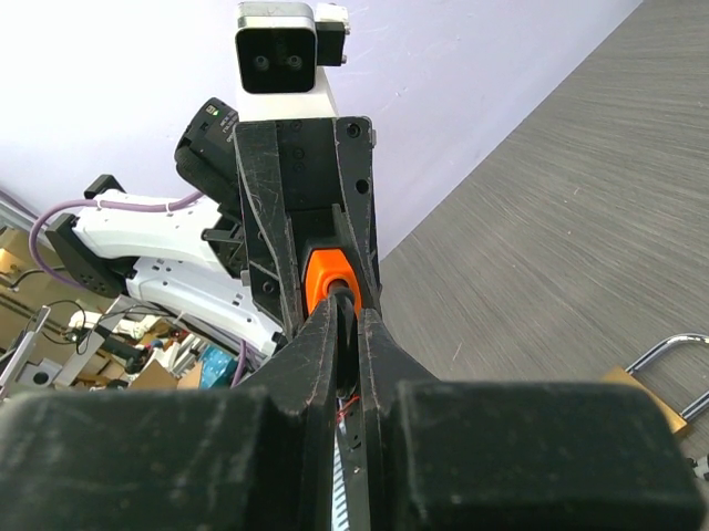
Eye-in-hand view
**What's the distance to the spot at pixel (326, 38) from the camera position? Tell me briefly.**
Close to 9 inches.

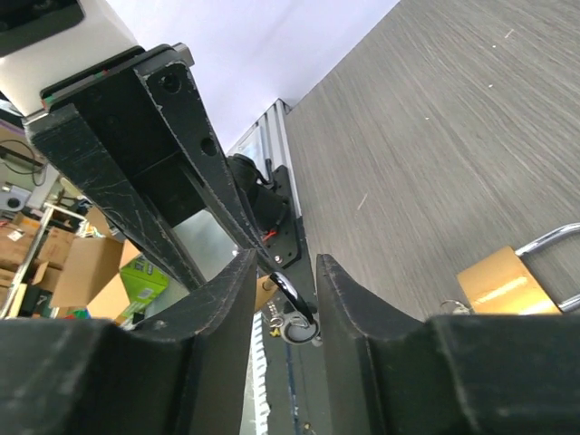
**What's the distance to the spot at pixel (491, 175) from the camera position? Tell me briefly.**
Close to 13 inches.

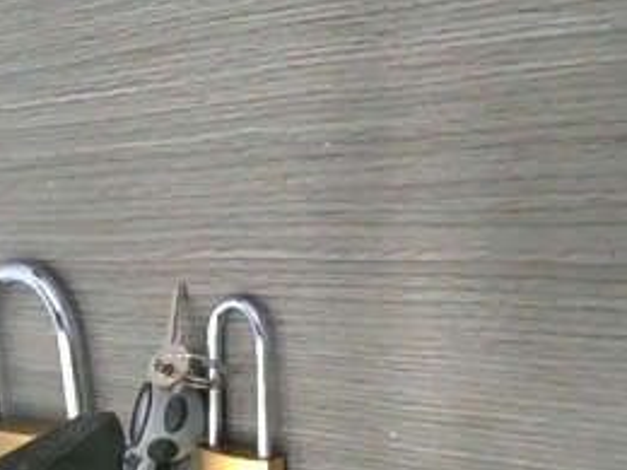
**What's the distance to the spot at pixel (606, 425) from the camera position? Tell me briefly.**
Close to 9 inches.

